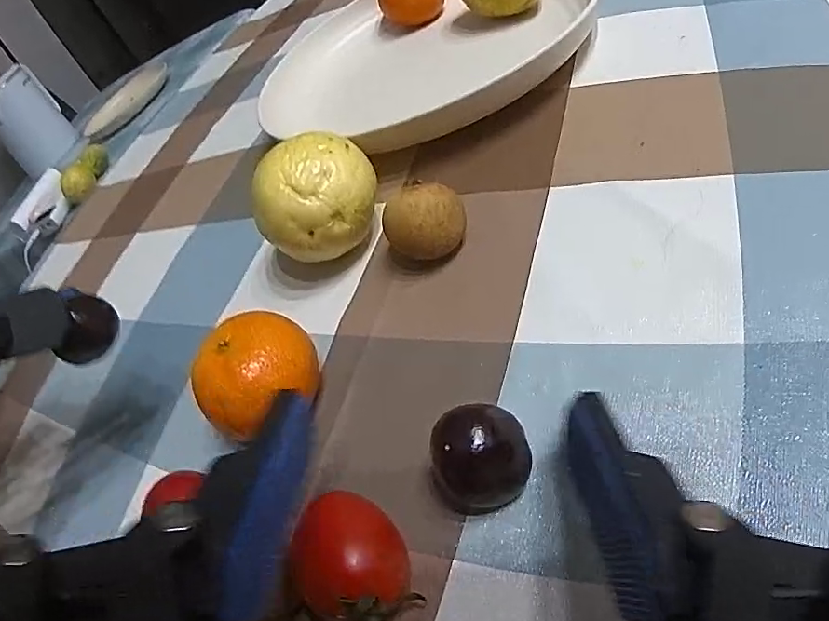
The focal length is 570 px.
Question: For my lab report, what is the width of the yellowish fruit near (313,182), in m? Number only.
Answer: 0.045

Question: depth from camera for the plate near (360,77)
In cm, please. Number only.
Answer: 32.7

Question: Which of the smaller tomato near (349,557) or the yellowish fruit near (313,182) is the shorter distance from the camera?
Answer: smaller tomato

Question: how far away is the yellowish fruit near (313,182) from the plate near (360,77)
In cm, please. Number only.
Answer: 15.7

